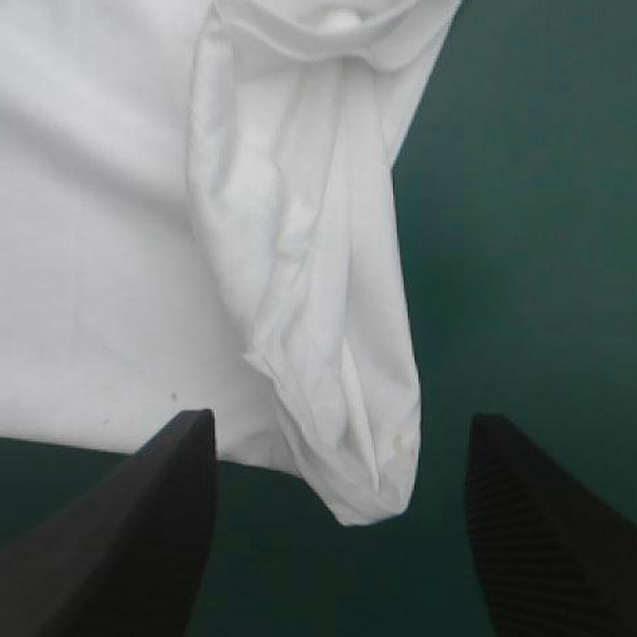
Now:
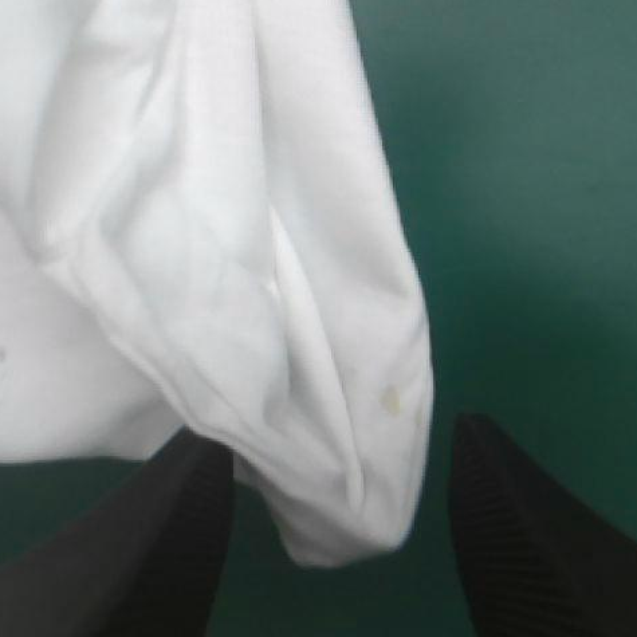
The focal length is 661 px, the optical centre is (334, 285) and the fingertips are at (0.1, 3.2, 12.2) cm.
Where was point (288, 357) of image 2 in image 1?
[346, 416]
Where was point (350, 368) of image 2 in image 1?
[377, 424]
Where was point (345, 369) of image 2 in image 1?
[374, 424]
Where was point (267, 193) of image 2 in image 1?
[343, 328]
